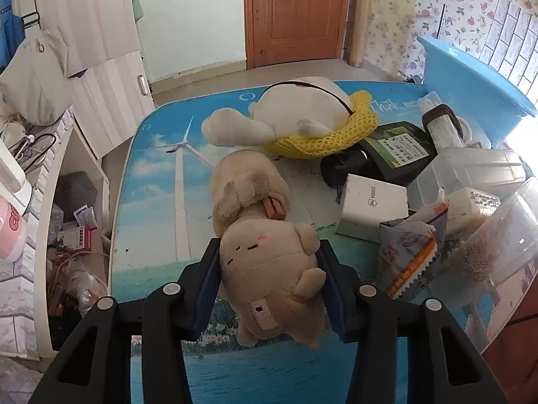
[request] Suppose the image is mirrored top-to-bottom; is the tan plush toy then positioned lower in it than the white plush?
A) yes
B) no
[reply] B)
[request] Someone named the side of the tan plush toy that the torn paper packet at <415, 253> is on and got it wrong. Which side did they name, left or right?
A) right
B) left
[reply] B)
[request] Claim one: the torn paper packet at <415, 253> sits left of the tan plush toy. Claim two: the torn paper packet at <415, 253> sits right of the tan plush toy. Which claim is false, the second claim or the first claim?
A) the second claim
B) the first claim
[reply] B)
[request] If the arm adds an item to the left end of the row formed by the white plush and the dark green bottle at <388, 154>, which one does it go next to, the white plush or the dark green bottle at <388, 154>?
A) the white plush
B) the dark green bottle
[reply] A)
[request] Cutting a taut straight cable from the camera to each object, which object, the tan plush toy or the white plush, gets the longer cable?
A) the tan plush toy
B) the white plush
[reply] B)
